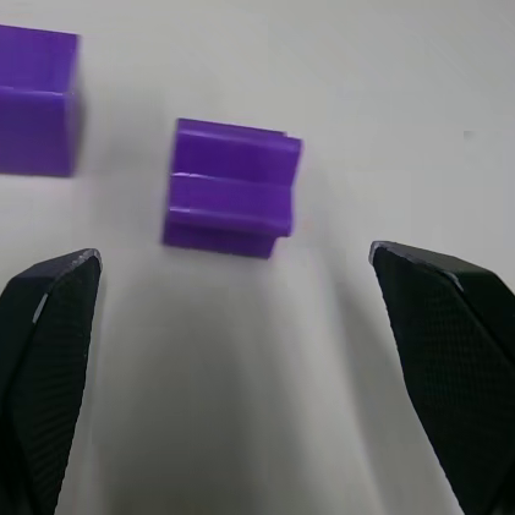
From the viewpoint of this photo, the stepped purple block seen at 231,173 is 0.121 metres away.
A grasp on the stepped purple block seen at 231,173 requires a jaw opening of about 0.031 metres.
